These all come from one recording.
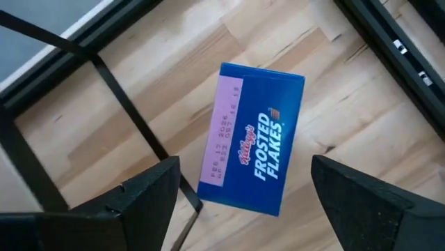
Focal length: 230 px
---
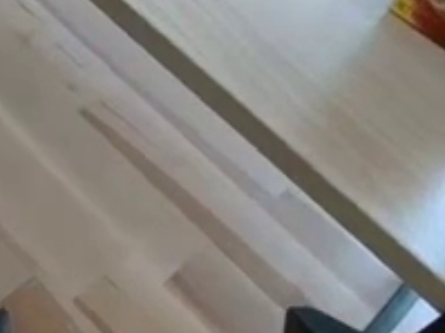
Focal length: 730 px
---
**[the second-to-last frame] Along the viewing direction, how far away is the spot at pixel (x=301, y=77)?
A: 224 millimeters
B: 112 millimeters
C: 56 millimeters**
B

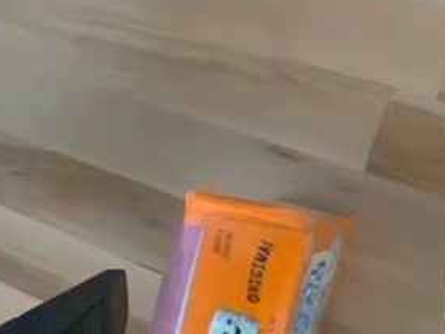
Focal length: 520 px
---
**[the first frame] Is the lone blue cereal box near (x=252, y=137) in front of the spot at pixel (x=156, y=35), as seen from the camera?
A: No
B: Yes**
B

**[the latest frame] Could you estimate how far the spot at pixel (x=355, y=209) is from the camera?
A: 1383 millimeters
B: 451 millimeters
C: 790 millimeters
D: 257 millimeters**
D

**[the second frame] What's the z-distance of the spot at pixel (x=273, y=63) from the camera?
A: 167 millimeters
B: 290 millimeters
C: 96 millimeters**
B

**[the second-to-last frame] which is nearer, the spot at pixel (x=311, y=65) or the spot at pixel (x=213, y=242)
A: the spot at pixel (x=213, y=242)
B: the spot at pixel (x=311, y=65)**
B

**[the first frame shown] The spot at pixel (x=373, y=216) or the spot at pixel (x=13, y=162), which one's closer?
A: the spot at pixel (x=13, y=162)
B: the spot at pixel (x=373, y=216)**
B

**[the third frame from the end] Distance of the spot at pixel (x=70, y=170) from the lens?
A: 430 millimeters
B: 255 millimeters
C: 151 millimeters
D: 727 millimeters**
B

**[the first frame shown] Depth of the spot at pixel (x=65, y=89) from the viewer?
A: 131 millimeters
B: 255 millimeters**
B

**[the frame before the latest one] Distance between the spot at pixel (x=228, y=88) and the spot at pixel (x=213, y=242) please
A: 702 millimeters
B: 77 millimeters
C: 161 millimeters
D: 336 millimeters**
C

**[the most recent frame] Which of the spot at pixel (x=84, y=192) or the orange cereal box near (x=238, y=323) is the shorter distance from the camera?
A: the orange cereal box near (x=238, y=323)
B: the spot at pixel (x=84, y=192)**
A

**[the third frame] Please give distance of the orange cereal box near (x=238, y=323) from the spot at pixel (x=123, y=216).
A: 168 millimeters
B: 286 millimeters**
A

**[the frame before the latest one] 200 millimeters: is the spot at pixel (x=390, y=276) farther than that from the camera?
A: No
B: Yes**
B

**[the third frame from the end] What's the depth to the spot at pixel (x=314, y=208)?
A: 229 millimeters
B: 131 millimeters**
A

